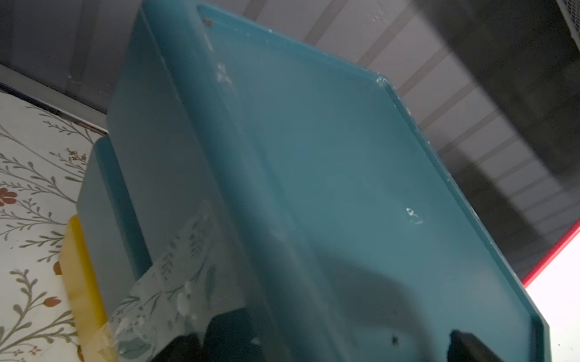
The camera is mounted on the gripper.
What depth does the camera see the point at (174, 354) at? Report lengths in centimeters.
Looks like 8.5 centimeters.
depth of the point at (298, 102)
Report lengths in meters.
About 0.123 meters.
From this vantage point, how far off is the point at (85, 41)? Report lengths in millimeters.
The point at (85, 41) sits about 300 millimeters away.
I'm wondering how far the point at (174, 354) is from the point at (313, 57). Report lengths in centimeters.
They're about 13.8 centimeters apart.
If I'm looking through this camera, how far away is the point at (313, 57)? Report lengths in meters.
Its depth is about 0.157 meters.
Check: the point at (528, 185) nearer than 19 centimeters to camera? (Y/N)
N
